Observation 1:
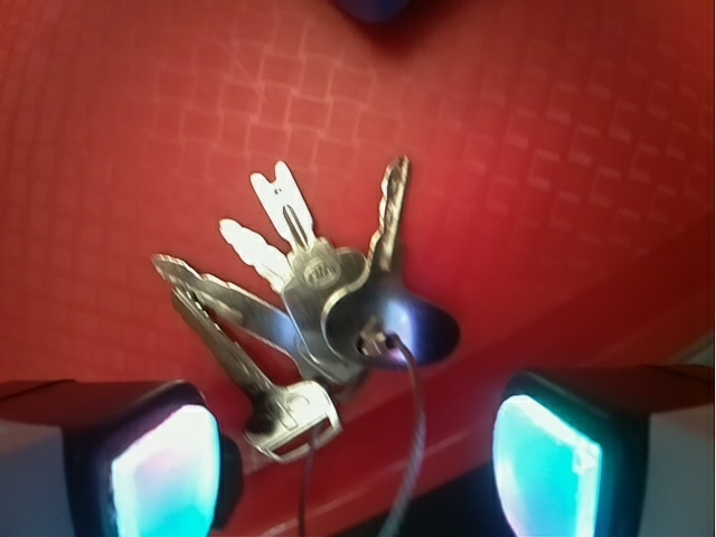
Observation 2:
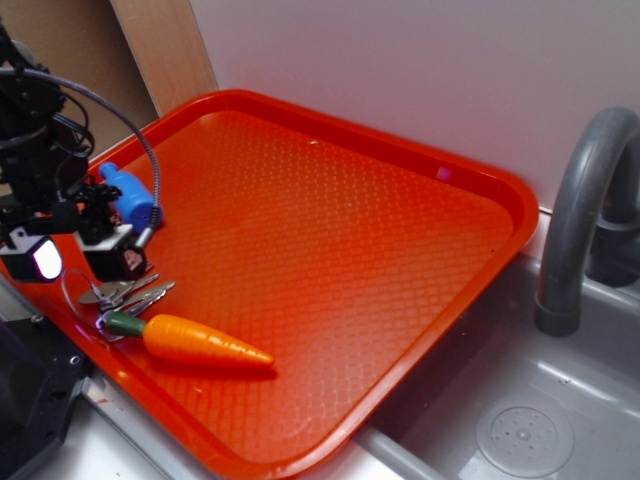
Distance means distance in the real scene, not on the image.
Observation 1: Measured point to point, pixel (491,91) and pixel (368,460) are ten centimetres apart.
